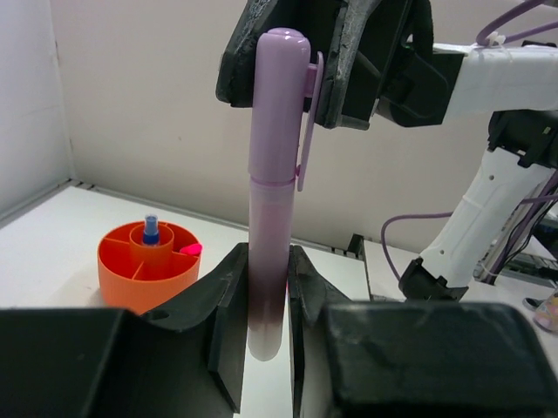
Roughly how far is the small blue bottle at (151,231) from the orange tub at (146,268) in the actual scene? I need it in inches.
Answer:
Close to 2.4 inches.
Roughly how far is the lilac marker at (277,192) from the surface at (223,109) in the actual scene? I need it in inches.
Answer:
Close to 27.2 inches.
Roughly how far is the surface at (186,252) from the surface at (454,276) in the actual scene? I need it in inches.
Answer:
Close to 15.3 inches.
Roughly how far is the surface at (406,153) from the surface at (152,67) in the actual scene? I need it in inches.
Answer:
Close to 22.9 inches.
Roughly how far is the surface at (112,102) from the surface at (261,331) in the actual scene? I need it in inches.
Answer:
Close to 31.1 inches.
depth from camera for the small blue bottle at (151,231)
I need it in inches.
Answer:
It's 18.6 inches away.
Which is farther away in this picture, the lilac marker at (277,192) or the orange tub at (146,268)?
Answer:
The orange tub is more distant.
